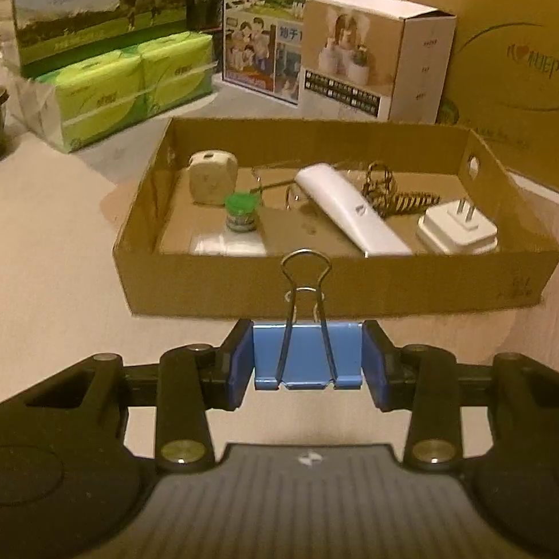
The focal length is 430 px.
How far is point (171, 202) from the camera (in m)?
0.40
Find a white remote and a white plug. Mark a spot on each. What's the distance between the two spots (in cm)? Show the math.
White remote: at (322, 183), depth: about 37.5 cm
White plug: at (452, 227), depth: about 36.4 cm
Offset in the image plane: about 12.2 cm
Depth offset = 37.5 - 36.4 = 1.1 cm
Total distance = sqrt(offset in the image plane^2 + depth offset^2) = sqrt(12.2^2 + 1.1^2) = 12.2 cm
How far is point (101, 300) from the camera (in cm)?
30.3
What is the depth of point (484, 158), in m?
0.42
